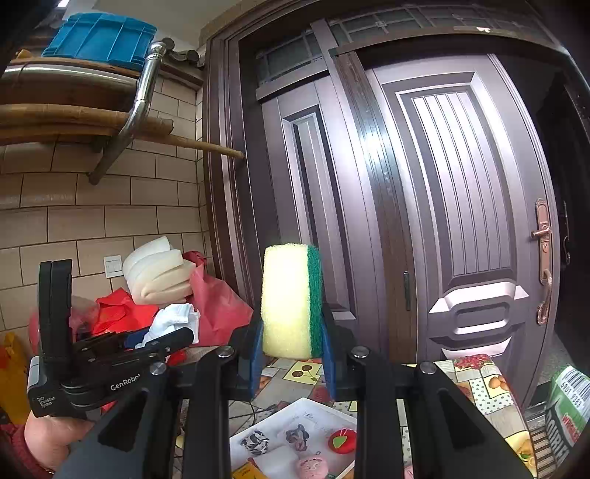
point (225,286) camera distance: 848 mm.
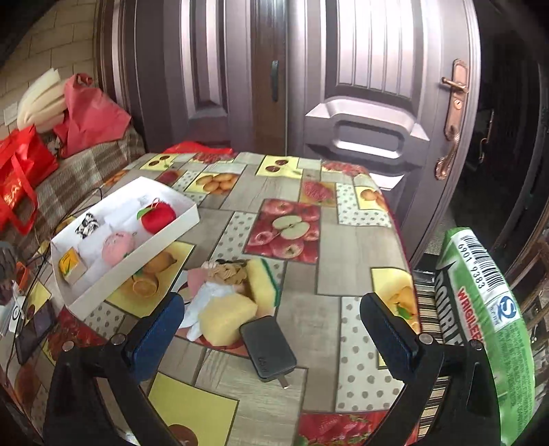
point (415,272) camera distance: 1136 mm.
